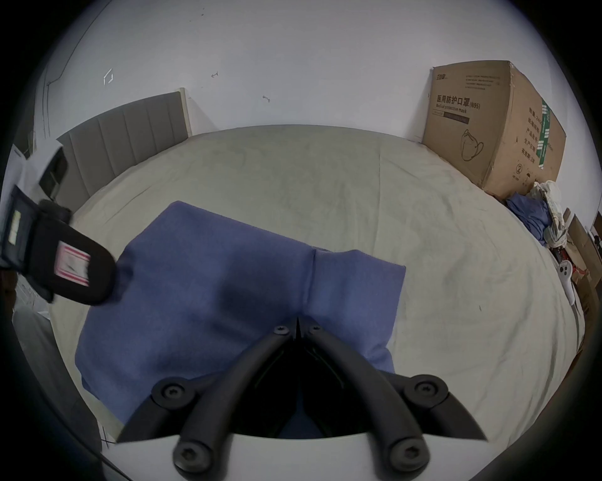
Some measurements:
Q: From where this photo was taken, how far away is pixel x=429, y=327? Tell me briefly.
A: Roughly 11.2 cm from the viewpoint.
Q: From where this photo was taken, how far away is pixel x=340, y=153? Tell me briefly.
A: Roughly 41.0 cm from the viewpoint.
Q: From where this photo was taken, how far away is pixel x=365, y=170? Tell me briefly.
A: Roughly 33.2 cm from the viewpoint.
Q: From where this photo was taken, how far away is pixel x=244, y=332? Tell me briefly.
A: Roughly 10.4 cm from the viewpoint.
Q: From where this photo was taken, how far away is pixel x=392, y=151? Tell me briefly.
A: Roughly 47.7 cm from the viewpoint.
